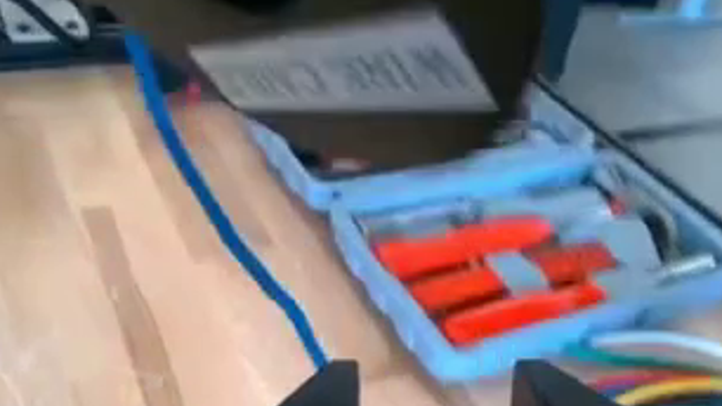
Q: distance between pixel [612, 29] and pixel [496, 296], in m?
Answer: 2.788 m
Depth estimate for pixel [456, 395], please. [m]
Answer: 0.326 m
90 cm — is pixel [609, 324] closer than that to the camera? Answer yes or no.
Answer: yes
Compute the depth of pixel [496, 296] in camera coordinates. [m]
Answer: 0.359 m
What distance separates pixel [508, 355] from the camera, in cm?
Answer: 33.0 cm
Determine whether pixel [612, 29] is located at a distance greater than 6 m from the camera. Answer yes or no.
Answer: no
